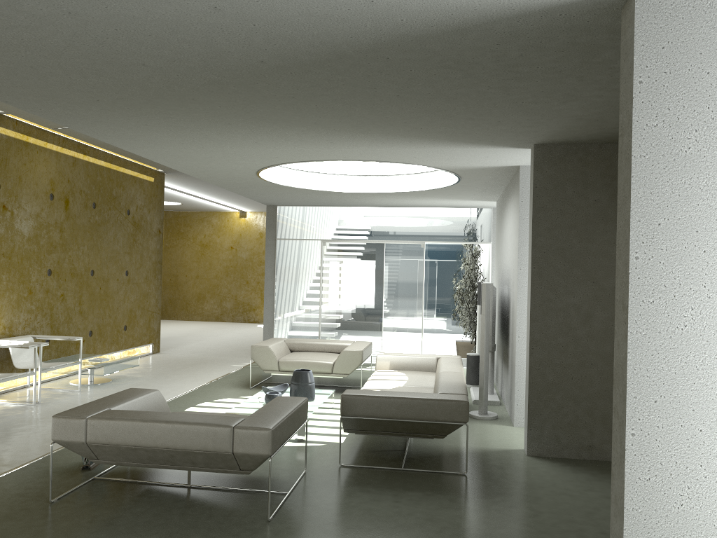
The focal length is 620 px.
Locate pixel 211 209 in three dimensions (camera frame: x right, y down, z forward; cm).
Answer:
(-429, -173, 1814)

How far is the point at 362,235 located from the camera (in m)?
10.7

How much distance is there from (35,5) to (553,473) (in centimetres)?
461

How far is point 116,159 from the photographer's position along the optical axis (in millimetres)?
9790

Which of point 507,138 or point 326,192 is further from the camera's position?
point 326,192

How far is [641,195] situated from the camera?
2468mm

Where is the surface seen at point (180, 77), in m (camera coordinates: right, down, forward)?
(-1.08, -1.16, 3.77)

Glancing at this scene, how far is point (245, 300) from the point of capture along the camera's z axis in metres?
18.4

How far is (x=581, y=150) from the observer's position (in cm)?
534

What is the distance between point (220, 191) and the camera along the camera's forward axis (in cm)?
1391

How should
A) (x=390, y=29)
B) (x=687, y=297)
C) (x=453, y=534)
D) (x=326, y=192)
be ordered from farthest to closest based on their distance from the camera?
(x=326, y=192)
(x=453, y=534)
(x=390, y=29)
(x=687, y=297)

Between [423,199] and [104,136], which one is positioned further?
[423,199]

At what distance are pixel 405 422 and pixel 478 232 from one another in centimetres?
600

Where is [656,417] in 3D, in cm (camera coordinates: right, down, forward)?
(118, 59, 245)

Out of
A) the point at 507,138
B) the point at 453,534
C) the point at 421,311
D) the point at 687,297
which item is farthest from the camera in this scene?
the point at 421,311

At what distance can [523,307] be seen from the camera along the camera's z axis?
252 inches

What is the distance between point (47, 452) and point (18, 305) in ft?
10.4

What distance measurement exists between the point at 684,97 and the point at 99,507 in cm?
398

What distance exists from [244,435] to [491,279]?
7205 millimetres

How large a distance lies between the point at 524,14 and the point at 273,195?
23.2ft

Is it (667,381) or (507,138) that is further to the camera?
(507,138)

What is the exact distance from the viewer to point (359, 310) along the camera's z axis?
10.6 m

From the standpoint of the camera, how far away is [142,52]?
11.0 ft
